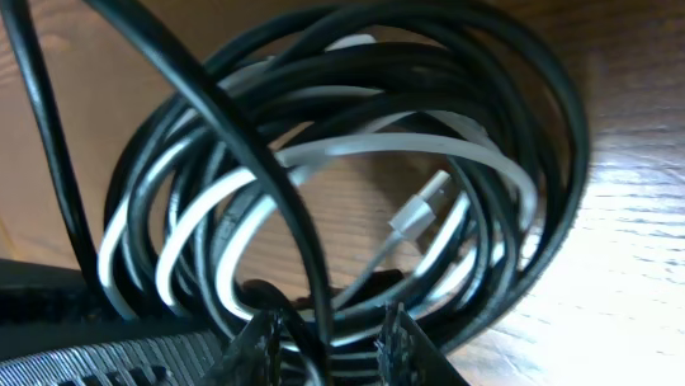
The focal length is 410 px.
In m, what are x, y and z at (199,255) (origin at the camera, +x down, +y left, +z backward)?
(0.015, 0.033, -0.094)

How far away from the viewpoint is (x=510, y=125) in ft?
0.347

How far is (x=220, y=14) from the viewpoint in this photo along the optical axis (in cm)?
18.1

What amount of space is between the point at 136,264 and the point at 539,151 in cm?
11.0

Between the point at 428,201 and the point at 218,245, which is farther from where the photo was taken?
the point at 428,201

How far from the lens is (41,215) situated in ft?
1.573

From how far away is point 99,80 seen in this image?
0.887ft

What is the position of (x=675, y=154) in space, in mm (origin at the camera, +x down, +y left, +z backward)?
(-10, -83, -107)

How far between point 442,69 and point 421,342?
63 millimetres

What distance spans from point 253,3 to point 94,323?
134mm

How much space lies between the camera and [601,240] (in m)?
0.124

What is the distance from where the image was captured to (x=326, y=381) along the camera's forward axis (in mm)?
108

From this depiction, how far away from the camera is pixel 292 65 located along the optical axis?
0.088 meters

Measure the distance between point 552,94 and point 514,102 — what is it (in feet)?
0.057

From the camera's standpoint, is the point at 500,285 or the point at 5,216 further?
the point at 5,216

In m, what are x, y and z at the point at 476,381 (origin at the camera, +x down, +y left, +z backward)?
(0.078, -0.055, -0.172)

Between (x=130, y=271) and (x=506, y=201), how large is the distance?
9.6 cm

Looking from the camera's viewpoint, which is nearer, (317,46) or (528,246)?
(317,46)

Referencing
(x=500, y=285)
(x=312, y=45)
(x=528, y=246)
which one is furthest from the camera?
(x=528, y=246)

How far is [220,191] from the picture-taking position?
3.27 inches

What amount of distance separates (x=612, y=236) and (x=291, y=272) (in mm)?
147

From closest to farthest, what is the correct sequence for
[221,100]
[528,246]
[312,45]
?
[221,100], [312,45], [528,246]

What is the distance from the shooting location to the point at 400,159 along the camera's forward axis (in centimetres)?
15.5
